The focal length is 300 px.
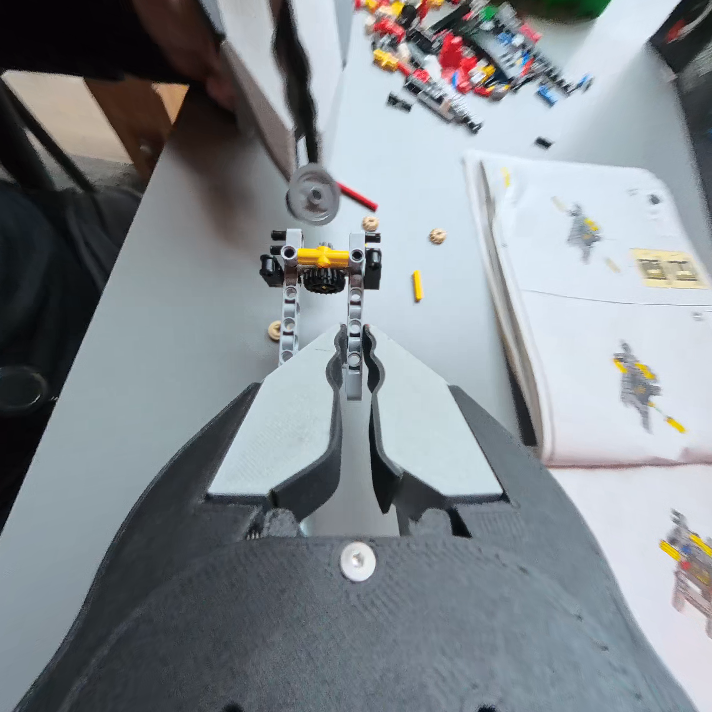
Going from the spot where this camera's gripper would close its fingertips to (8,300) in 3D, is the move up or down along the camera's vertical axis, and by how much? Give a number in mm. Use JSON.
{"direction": "up", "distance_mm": 25}

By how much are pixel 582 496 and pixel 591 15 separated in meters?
0.568

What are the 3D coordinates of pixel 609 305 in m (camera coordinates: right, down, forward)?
(0.196, -0.039, 0.231)

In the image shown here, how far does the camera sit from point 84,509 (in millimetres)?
149

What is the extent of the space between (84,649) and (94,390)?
165 millimetres

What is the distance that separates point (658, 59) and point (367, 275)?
0.538 meters

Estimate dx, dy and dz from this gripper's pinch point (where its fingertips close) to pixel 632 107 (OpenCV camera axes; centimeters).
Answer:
(30.3, -25.8, 17.4)

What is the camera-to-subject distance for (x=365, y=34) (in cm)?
30.2

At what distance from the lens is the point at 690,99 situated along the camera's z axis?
0.328m

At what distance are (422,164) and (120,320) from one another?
0.846 ft

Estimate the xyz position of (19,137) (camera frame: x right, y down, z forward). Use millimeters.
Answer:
(-386, -252, 343)

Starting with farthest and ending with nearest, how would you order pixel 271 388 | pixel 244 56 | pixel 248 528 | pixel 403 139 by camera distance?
pixel 403 139 > pixel 244 56 > pixel 271 388 > pixel 248 528

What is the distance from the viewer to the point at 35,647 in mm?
131

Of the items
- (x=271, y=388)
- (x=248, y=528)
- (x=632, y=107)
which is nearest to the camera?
(x=248, y=528)

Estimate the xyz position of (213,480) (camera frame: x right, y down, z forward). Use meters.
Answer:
(-0.032, 0.028, 0.067)

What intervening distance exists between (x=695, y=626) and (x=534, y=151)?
1.197 feet

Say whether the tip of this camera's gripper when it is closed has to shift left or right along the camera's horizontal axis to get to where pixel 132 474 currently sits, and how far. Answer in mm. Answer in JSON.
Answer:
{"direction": "left", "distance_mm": 117}

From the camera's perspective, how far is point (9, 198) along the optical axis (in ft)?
0.782

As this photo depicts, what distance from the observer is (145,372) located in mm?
174

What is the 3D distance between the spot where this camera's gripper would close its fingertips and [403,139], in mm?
214

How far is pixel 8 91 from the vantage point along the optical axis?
19.50 inches

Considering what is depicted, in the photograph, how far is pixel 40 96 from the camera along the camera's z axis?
1.065m

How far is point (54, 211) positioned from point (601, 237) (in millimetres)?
509

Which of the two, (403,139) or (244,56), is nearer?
(244,56)

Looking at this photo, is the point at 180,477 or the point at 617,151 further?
the point at 617,151

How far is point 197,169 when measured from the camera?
0.224m

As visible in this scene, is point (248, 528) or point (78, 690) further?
point (248, 528)
